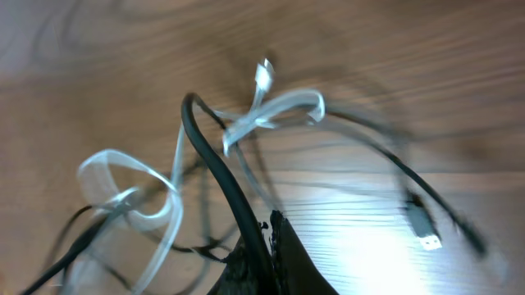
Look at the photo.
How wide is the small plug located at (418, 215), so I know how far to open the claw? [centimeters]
1.7 cm

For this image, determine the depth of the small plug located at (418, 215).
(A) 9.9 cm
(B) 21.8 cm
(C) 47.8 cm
B

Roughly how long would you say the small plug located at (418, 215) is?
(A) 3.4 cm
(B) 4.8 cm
B

